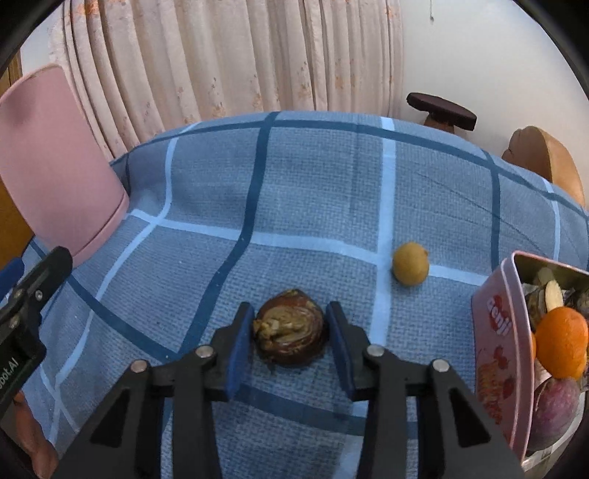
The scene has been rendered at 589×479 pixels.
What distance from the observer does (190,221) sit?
193mm

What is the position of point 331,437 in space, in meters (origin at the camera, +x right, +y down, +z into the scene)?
(0.021, 0.090, 0.081)

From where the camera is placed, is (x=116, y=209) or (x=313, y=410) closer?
(x=313, y=410)

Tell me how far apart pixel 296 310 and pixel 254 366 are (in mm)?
40

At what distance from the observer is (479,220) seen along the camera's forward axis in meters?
0.132

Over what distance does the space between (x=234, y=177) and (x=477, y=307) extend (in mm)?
212

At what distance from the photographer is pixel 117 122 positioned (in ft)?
1.699

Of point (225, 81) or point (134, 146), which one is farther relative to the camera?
point (225, 81)

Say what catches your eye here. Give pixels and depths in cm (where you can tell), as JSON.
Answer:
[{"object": "dark brown wrinkled fruit", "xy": [289, 328], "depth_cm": 10.0}, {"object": "small yellow fruit", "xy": [411, 264], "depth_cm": 12.0}, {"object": "pink tin", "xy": [499, 332]}]

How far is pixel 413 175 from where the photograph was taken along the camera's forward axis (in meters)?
0.146

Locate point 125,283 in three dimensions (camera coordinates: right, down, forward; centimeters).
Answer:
(-13.2, 2.5, 14.8)

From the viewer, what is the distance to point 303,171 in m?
0.170

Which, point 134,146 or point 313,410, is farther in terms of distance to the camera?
point 134,146

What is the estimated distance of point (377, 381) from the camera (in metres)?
0.061

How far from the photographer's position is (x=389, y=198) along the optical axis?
153mm

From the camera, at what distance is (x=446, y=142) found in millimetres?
140

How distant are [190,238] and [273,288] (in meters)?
0.089

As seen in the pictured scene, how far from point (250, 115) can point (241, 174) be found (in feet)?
0.238
